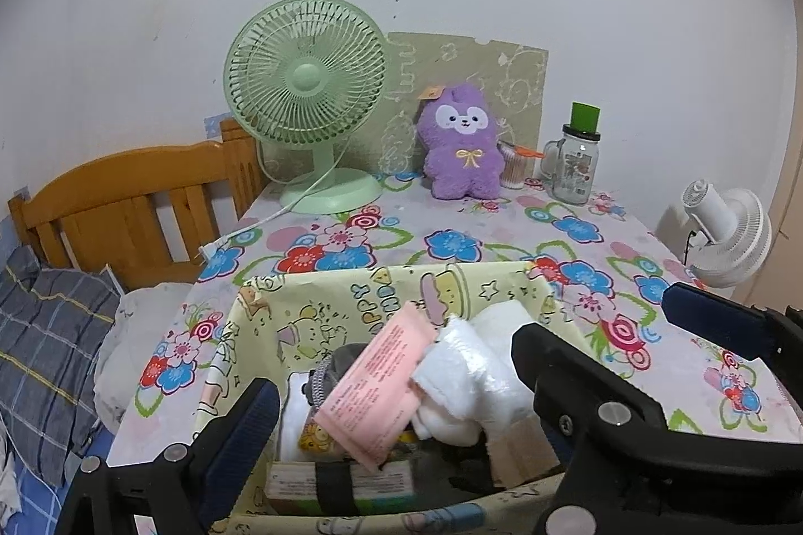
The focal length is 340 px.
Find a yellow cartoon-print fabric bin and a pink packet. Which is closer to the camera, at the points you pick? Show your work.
Yellow cartoon-print fabric bin: pixel (359, 288), depth ≈ 21.4 cm
Pink packet: pixel (375, 393), depth ≈ 15.7 cm
Compare the depths: 15.7 < 21.4
Closer: pink packet
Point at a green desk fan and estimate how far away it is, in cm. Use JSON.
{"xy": [309, 93], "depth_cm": 35.9}
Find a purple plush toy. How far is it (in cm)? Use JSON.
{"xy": [461, 147], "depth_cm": 52.0}
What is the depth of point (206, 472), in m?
0.063
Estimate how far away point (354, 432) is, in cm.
14.4
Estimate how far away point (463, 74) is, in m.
0.552
